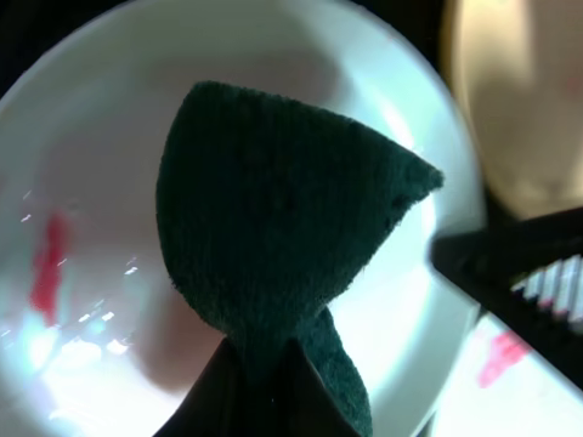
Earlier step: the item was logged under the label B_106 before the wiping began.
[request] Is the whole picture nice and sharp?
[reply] No, much of it is blurry, especially the things around the edges.
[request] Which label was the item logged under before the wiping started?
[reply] It was logged under the label B_106.
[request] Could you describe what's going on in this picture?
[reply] A dark green cloth is bunched up at the tips of a black gripper, above a pale plate with red smears on it. Part of a tan, rounded object shows at the upper right, and a black slotted object reaches in from the right side.
[request] Tell me how much more distant point (482, 43) is than the dark green cloth @ (281, 254).
[reply] approximately 9 centimeters
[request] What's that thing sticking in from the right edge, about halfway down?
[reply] It's a black object with slots in it, though I can't tell exactly what it is.
